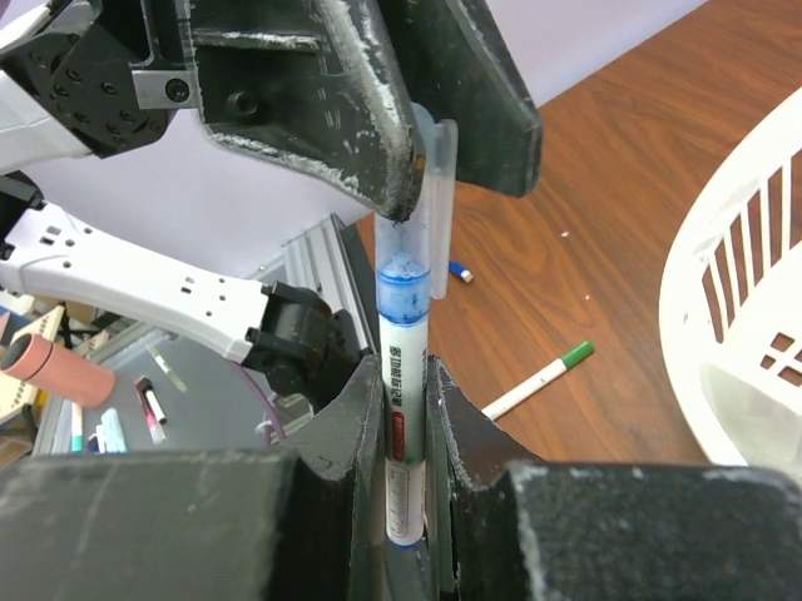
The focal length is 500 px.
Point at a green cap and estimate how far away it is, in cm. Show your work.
Pixel: (583, 351)
Opposite edges: (564, 364), (592, 344)
Size in pixels = sqrt((592 - 564)^2 + (364 - 344)^2) = 34 px
Physical size ≈ 3.0 cm
Depth = focal length * physical size / size in pixels = 500 * 3.0 / 34 = 44.1 cm
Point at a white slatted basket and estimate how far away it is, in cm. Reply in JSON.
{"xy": [731, 293], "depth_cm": 35.9}
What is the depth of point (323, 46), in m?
0.09
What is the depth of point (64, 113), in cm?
22.4
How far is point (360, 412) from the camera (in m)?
0.10
